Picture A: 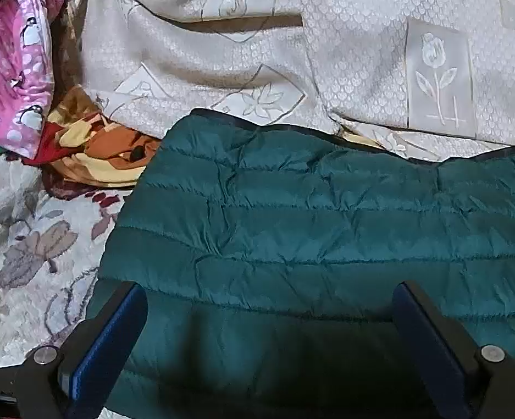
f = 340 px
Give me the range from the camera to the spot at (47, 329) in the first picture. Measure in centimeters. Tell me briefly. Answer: The spot at (47, 329) in the first picture sits about 25.3 cm away.
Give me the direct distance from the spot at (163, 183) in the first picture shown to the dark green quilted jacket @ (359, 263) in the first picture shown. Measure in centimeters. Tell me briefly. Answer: ~15.1 cm
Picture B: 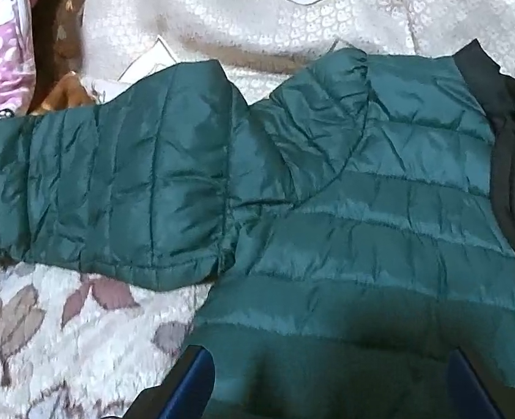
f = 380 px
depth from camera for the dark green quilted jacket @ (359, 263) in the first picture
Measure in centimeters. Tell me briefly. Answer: It's roughly 18.0 cm from the lens.
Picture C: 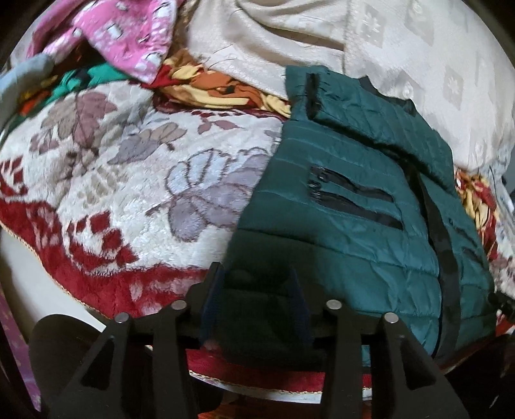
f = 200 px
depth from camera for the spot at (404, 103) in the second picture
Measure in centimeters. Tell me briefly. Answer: That's 27.8 cm.
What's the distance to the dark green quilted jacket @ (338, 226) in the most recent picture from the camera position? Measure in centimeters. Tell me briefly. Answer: It's roughly 15.6 cm from the lens.
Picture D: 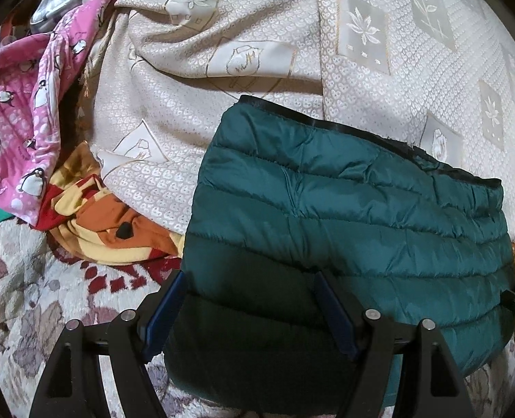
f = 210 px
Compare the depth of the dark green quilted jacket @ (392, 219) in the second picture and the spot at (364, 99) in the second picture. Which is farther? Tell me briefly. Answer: Probably the spot at (364, 99) in the second picture.
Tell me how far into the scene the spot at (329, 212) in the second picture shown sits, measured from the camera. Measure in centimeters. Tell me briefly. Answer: That's 24.8 cm.
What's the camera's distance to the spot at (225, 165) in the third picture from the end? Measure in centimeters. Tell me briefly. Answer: Somewhere near 25.4 cm.
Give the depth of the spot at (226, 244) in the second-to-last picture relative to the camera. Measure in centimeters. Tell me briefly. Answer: 16.3 cm.
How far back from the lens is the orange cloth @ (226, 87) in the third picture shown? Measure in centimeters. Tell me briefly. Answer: 33.9 cm.
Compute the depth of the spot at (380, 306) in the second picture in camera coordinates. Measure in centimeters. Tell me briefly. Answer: The depth is 18.8 cm.
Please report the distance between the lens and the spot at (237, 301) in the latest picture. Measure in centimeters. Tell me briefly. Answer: Maybe 10.6 cm.
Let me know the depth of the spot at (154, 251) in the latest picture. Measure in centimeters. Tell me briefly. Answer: The spot at (154, 251) in the latest picture sits about 22.5 cm away.
